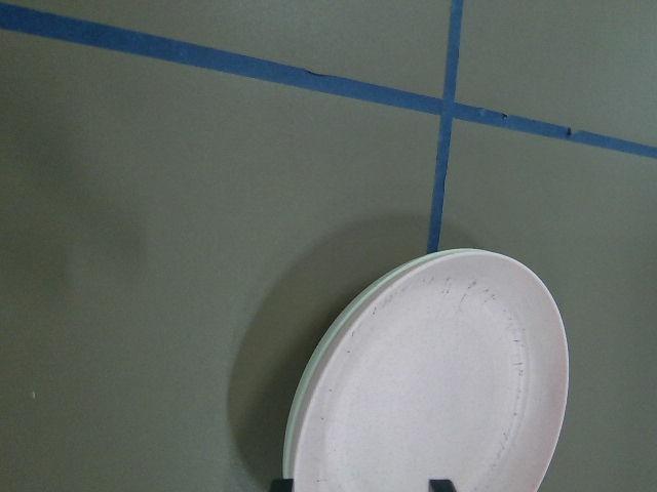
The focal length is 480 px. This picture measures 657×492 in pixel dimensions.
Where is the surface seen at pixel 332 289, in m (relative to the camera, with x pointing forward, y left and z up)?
(0.281, -0.002, -0.024)

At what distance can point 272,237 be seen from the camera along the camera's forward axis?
10.16 inches

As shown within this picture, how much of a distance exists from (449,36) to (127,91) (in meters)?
0.193

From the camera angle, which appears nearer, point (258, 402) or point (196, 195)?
point (196, 195)

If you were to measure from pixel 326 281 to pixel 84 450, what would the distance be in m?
0.148

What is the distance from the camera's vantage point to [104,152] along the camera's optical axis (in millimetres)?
213

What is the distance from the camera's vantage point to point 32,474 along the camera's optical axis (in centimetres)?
21.8

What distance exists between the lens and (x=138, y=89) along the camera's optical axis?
216 mm

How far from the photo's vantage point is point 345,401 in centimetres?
28.0

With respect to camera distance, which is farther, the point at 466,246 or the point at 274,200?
the point at 466,246

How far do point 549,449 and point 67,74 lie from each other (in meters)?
0.386

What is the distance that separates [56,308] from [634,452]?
0.542 m

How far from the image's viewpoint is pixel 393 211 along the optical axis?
29.4 centimetres

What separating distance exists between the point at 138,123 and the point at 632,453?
54.4 centimetres

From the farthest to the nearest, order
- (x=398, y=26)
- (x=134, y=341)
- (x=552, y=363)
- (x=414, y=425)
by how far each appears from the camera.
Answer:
(x=552, y=363), (x=414, y=425), (x=398, y=26), (x=134, y=341)

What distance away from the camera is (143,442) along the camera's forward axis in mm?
241

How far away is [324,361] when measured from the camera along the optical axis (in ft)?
0.807

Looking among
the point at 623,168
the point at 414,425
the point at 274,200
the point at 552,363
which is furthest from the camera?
the point at 623,168

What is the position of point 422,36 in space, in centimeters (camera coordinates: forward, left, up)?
(28.6, -5.6, 12.7)

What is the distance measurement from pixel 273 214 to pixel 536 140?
0.210 m

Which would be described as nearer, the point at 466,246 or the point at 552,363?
the point at 466,246

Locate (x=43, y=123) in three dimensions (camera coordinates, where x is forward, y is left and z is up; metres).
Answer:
(0.200, 0.120, 0.053)

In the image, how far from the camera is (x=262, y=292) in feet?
0.852
